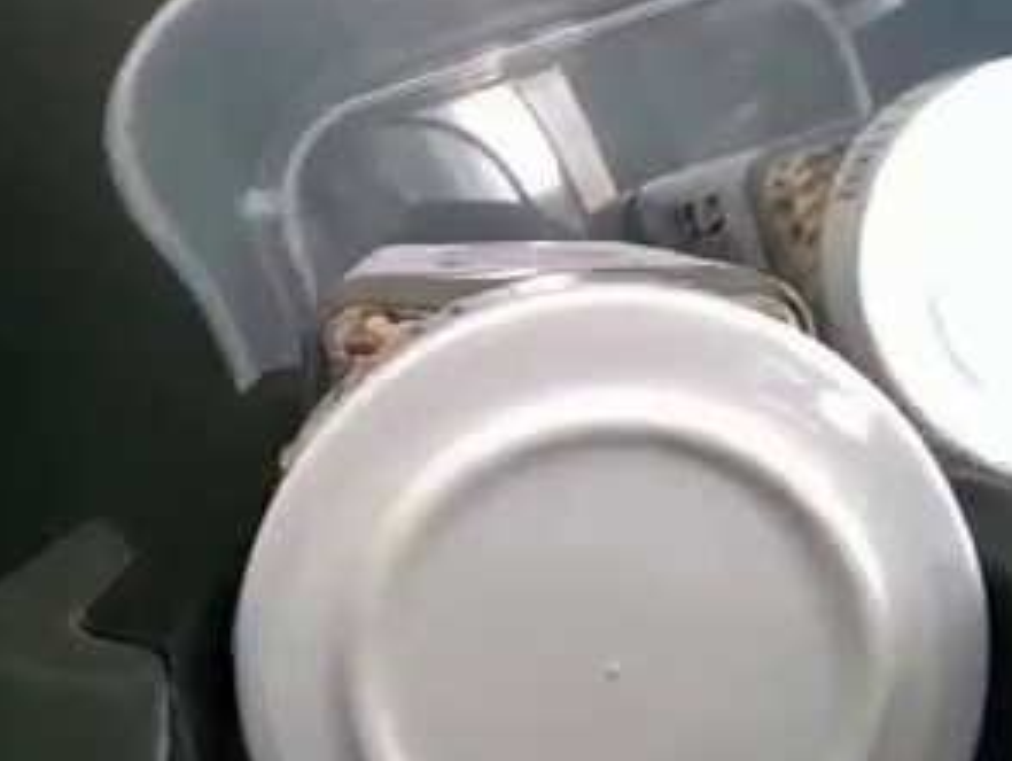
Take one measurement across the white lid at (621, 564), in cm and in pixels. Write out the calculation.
Physical size ≈ 4.6 cm
Endpoints: (249, 564), (975, 564)
Size in the image = 975 - 249 = 726 px
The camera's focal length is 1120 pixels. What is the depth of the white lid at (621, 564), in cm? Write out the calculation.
Depth = focal length * physical size / size in the image = 1120 * 4.6 / 726 = 7.1 cm
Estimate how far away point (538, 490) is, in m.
0.072
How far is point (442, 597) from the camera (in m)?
0.071
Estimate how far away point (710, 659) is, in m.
0.071
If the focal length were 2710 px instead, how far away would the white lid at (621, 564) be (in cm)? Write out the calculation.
Depth = focal length * physical size / size in the image = 2710 * 4.6 / 726 = 17.2 cm
